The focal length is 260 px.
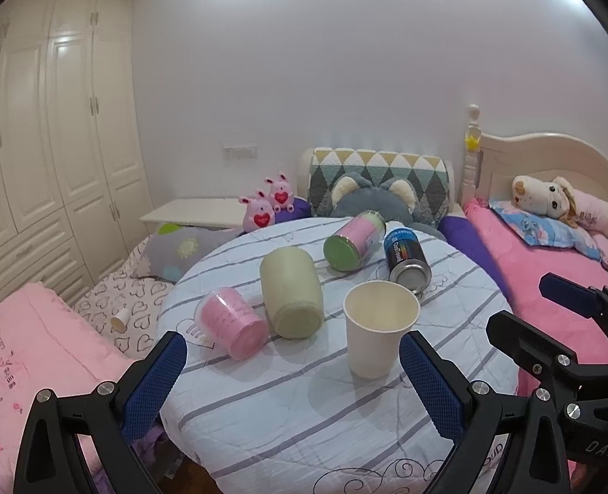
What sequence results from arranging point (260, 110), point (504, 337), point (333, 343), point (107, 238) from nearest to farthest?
1. point (504, 337)
2. point (333, 343)
3. point (260, 110)
4. point (107, 238)

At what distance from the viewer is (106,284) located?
1101 mm

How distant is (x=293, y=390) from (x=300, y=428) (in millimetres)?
45

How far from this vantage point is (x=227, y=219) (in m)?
1.307

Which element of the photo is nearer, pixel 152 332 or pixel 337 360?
pixel 337 360

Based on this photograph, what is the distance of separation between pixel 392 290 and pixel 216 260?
1.099ft

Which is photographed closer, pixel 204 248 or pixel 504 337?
pixel 504 337

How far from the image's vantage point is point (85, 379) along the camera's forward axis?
15.22 inches

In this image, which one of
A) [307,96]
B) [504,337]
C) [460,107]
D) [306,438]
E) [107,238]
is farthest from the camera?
[107,238]

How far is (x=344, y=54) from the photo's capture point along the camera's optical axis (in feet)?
3.322

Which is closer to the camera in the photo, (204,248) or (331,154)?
(204,248)

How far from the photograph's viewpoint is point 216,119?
138.2 cm

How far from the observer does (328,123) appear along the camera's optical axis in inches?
48.18

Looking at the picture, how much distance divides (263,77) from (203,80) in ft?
1.361

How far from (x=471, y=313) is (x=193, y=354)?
37.6cm

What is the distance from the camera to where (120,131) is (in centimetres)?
142.0

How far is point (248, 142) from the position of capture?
1404 millimetres

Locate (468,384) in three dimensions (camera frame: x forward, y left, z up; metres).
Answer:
(0.065, -0.056, -0.045)

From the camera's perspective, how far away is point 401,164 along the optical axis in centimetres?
109.6

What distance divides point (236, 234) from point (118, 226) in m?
1.155

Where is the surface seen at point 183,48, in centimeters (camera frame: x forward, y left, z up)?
(117.4, 75.7, 131.7)

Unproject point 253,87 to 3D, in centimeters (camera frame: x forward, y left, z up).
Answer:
(122.7, 26.6, 89.8)

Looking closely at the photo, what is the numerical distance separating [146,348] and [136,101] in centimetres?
181.2
